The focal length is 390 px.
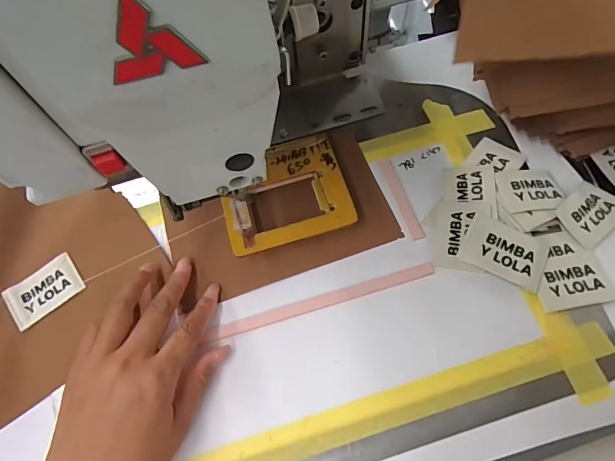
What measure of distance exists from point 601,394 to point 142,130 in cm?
33.9

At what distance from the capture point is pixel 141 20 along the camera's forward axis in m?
0.140

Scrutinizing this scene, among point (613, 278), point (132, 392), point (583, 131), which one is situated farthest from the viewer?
point (583, 131)

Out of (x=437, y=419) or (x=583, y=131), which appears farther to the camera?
(x=583, y=131)

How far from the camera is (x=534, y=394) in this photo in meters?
0.272

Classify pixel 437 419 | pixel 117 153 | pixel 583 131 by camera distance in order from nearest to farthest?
1. pixel 117 153
2. pixel 437 419
3. pixel 583 131

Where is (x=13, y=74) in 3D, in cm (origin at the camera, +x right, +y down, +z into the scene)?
(-11.9, -6.3, 15.6)

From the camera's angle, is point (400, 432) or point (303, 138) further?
point (303, 138)

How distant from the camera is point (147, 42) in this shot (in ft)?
0.479

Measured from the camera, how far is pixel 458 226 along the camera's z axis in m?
0.320

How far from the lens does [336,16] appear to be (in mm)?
312

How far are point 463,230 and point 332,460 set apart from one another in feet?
0.657

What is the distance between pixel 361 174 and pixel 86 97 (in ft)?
0.782

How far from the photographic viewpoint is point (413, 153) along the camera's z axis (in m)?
0.363

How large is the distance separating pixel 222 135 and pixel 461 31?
0.764 ft

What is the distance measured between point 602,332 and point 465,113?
22.0cm

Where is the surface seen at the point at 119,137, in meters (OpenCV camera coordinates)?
(-0.095, -0.047, 0.194)

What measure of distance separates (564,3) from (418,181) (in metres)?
0.160

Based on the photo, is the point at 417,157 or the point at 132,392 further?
the point at 417,157

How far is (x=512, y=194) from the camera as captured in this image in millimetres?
321

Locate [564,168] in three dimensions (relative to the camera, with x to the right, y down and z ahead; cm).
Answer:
(22.9, -5.5, 34.3)

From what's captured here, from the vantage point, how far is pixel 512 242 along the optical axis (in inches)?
12.11

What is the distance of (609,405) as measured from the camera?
0.868 feet
